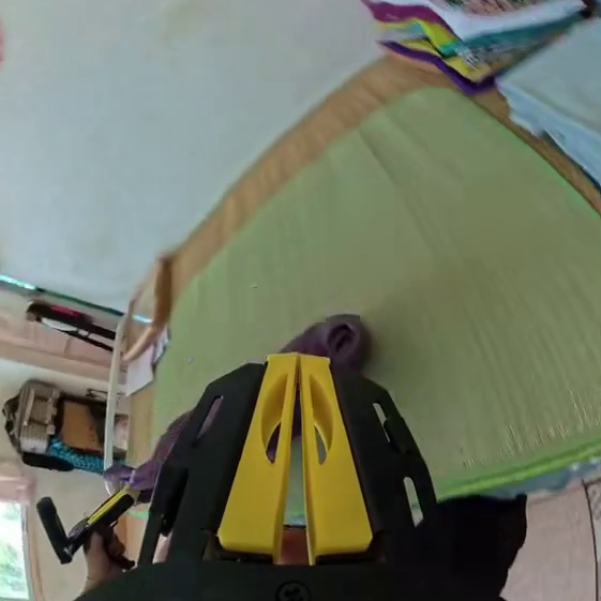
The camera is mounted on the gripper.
> which of the surface at (155, 599) and the surface at (134, 444) does the camera see from farther away
The surface at (134, 444)
> Of the surface at (208, 302) and the surface at (99, 254), which has the smaller depth?
The surface at (208, 302)
> Which is further off, the surface at (514, 302) or the surface at (183, 363)?
The surface at (183, 363)
